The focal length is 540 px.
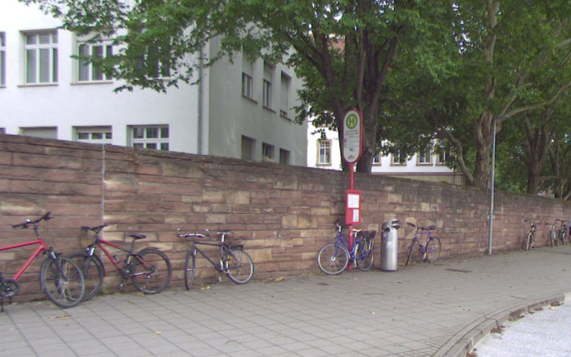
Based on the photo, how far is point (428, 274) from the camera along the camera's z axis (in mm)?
11405

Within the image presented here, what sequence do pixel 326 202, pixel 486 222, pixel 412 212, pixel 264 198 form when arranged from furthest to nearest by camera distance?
pixel 486 222 > pixel 412 212 > pixel 326 202 > pixel 264 198

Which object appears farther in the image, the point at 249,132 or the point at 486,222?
the point at 249,132

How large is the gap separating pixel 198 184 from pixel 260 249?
1810 millimetres

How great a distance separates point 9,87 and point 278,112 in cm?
1037

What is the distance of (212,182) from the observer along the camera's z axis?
1013 centimetres

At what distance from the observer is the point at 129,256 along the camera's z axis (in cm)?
855

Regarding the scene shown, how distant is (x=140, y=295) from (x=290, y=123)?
1907 centimetres

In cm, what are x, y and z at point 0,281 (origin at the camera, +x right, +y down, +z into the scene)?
(-344, 124, 713)

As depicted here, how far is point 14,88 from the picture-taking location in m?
22.4

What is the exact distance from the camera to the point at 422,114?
17649 millimetres

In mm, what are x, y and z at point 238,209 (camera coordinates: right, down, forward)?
(-856, 566, 10453)

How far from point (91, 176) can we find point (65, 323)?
2663 millimetres

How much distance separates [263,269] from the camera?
10.8 m

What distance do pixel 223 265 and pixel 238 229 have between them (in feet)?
2.73

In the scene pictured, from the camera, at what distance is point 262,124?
23.7m

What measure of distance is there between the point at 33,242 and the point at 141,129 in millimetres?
12988

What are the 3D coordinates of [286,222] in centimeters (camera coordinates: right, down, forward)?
(3, 88, 1122)

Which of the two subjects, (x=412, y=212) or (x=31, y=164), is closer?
(x=31, y=164)

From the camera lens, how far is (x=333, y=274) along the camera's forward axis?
11.2m

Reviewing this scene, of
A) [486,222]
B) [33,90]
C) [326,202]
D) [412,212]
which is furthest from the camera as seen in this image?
[33,90]

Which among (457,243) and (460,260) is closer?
(460,260)

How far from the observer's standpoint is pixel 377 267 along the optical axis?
501 inches
